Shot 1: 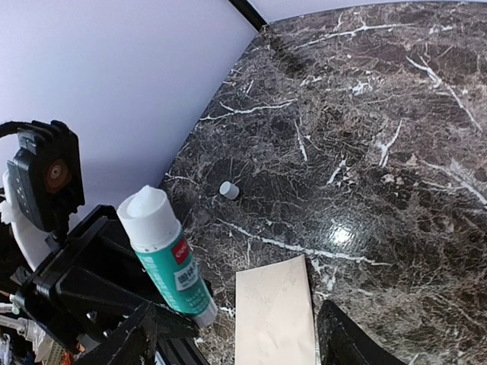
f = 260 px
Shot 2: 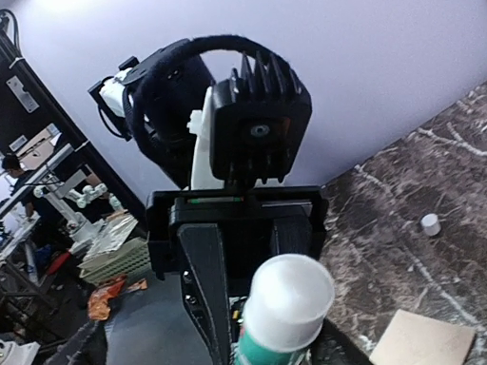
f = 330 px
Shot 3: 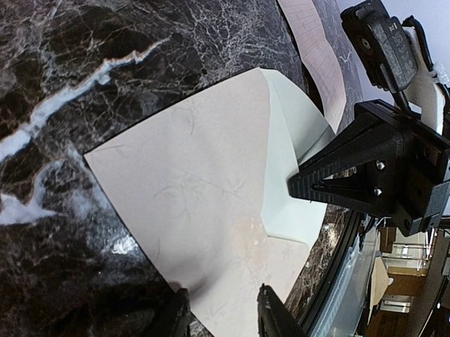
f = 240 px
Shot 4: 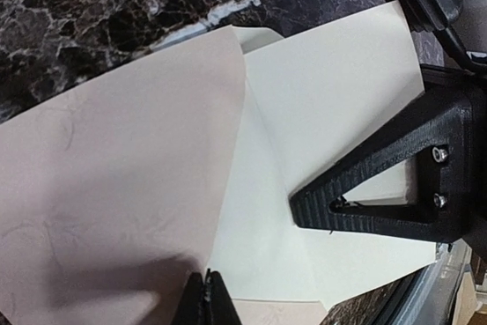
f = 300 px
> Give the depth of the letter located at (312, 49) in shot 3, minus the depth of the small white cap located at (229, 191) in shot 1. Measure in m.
-0.19 m
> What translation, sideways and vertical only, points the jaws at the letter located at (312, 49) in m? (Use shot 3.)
Right by 0.10 m / up by 0.11 m
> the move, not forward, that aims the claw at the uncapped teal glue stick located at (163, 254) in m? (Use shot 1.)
Left by 0.03 m / up by 0.02 m
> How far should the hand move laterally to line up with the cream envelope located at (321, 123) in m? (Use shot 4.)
Right by 0.04 m
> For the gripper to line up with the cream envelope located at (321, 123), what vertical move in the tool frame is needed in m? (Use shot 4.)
Up by 0.04 m
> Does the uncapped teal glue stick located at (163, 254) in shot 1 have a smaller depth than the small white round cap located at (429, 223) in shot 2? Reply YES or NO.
YES
